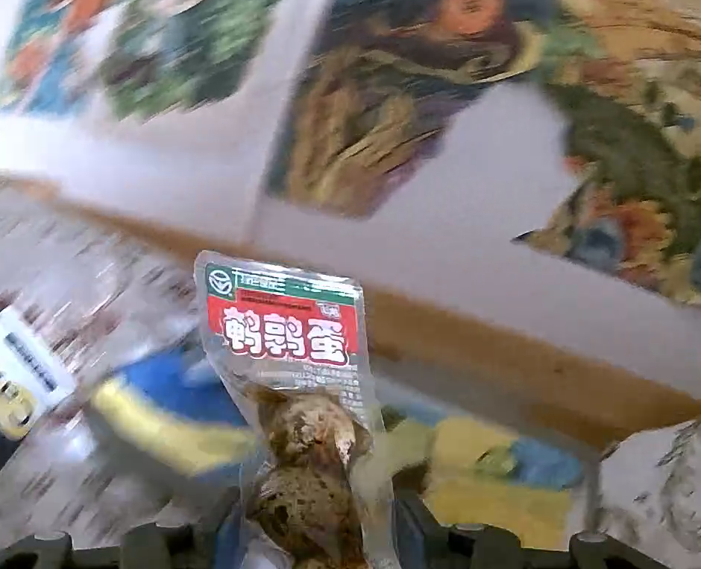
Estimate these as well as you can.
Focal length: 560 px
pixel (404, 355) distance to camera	551 mm.
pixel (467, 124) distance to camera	594 mm.
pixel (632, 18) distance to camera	539 mm.
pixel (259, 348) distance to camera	166 mm.
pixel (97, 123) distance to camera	713 mm.
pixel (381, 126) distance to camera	617 mm.
